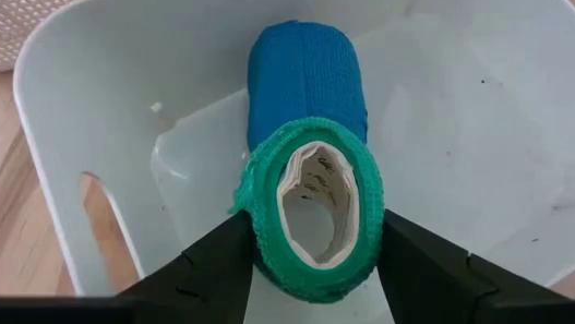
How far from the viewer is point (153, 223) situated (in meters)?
0.160

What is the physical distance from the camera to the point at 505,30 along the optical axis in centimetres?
20.2

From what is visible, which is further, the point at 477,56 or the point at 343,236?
the point at 477,56

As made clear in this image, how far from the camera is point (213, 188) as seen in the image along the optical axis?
169mm

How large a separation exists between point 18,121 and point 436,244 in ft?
0.641

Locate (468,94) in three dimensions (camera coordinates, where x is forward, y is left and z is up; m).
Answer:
(0.191, -0.098, 0.037)

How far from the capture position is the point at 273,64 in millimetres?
139

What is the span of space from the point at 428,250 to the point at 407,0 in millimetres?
171

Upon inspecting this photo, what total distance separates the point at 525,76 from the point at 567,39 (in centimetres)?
3.8

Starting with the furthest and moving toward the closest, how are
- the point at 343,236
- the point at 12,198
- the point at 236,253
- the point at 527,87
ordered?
the point at 527,87 → the point at 12,198 → the point at 343,236 → the point at 236,253

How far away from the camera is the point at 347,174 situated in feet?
0.329

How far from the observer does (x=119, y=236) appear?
0.159m

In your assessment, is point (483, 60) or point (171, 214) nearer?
point (171, 214)

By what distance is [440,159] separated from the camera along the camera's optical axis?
0.179 m

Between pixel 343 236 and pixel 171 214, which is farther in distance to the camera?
pixel 171 214

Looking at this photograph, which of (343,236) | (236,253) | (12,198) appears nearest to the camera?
(236,253)

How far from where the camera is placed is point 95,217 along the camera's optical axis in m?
0.162

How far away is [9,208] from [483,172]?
0.230 metres

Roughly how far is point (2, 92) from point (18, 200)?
0.191ft

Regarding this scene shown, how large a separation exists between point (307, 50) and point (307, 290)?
91 millimetres

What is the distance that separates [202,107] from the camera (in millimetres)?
178

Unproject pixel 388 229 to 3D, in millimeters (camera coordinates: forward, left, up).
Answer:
(92, -26, -18)

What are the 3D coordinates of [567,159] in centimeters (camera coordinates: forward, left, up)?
(18.4, -14.6, 0.1)
